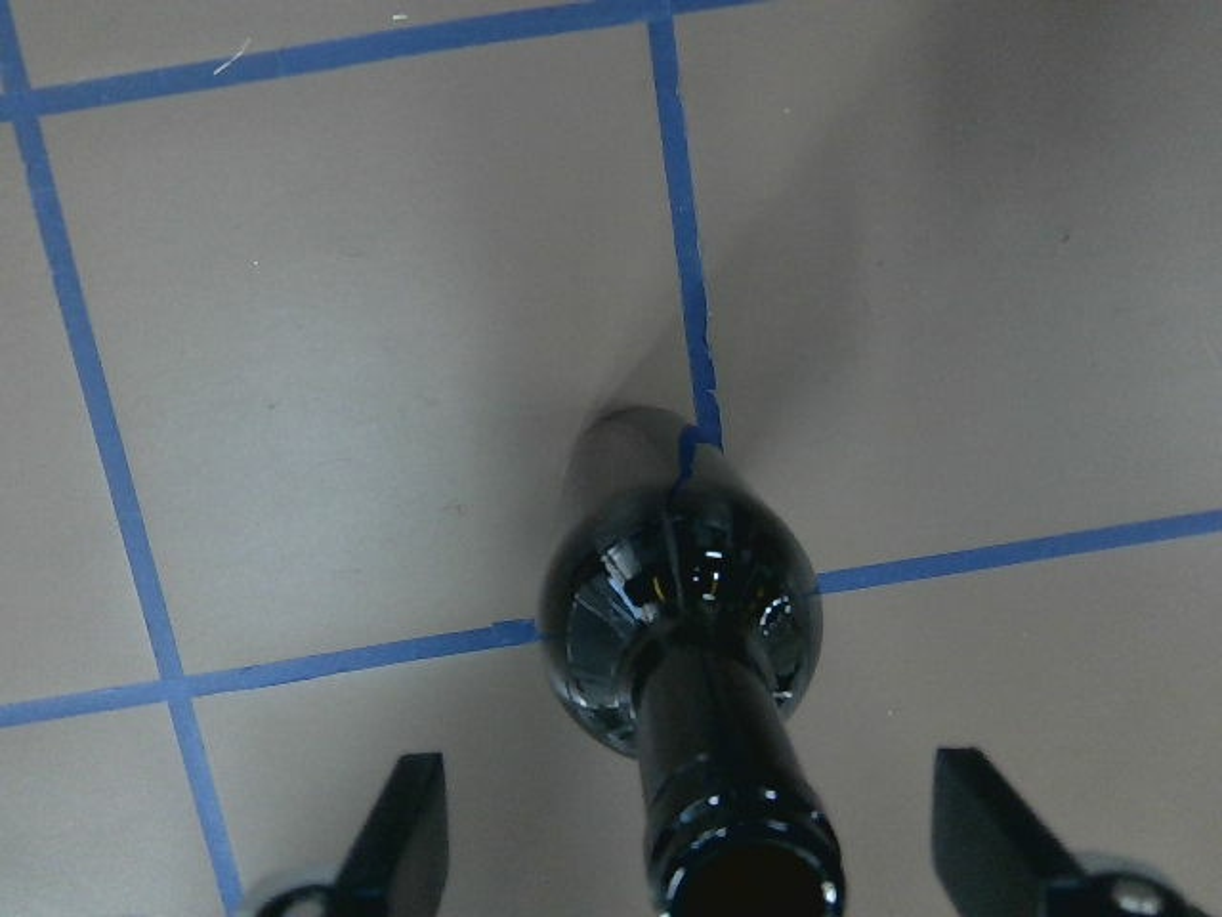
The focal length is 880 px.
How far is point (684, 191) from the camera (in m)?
0.34
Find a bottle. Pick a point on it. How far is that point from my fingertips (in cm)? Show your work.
Where the fingertips would meet: pixel (684, 778), depth ≈ 16.0 cm
Bottle: pixel (680, 619), depth ≈ 19.7 cm
Forward = object depth - fingertip depth = 19.7 - 16.0 = 3.7 cm
Right of the fingertips ≈ 0.2 cm
Down from the fingertips ≈ -2.2 cm
Distance = √(forward² + right² + down²) = √(3.7² + 0.2² + (-2.2)²) = 4.3 cm
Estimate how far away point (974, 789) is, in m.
0.13
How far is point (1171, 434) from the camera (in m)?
0.37
